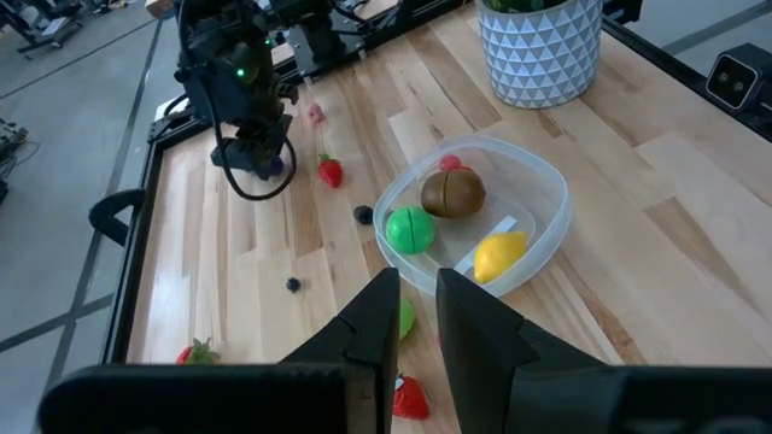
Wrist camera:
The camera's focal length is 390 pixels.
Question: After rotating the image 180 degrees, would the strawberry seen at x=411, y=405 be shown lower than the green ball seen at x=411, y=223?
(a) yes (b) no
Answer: (b)

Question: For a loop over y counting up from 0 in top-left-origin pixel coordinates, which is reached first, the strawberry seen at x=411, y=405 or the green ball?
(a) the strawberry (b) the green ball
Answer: (b)

